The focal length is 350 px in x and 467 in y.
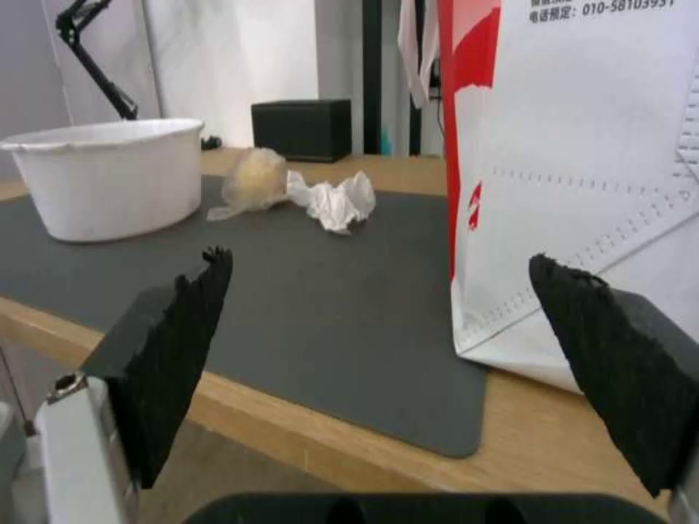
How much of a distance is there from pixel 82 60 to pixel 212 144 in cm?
33.3

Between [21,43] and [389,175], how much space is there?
1157 millimetres

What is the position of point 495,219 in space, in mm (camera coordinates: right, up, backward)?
(89, 19, -217)

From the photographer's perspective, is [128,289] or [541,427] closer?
[541,427]

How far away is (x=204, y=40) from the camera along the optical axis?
96.7 cm

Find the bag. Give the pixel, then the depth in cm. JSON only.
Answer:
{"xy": [583, 181], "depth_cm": 18.5}

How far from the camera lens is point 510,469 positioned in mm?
180

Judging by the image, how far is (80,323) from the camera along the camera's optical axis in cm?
29.9

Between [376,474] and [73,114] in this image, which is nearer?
[376,474]

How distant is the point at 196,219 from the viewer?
1.645 feet

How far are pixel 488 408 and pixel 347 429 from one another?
0.280 ft

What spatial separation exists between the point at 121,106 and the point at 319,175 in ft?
1.923

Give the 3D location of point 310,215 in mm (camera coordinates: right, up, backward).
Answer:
(-52, 47, -478)

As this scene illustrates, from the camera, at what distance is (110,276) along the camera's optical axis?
0.361 meters

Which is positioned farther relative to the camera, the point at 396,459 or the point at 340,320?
the point at 340,320

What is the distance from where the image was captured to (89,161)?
398 mm

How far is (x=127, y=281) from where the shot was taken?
1.159 feet

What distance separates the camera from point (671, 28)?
6.19 inches
